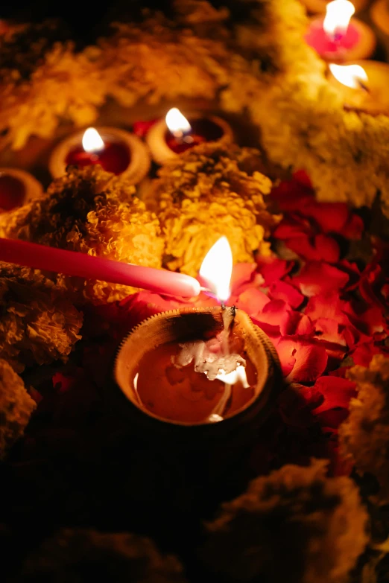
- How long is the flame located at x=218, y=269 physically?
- Around 23 mm.
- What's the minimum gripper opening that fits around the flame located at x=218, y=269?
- Around 13 mm.
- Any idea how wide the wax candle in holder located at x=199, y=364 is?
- Around 58 mm.
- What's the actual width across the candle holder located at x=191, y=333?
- Around 60 mm.
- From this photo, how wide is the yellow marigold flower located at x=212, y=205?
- Around 56 mm.
